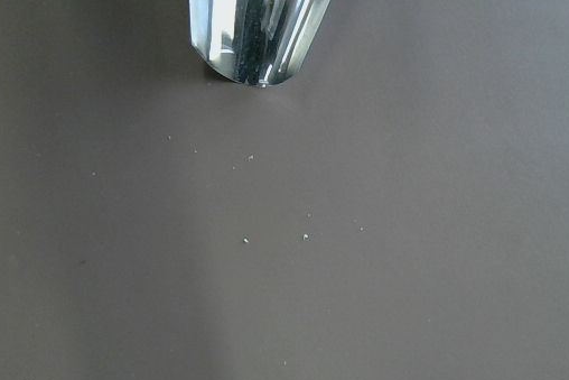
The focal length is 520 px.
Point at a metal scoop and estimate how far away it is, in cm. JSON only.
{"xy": [266, 3], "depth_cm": 31.3}
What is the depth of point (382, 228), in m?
0.351
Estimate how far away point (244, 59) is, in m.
0.324
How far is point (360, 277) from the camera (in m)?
0.352
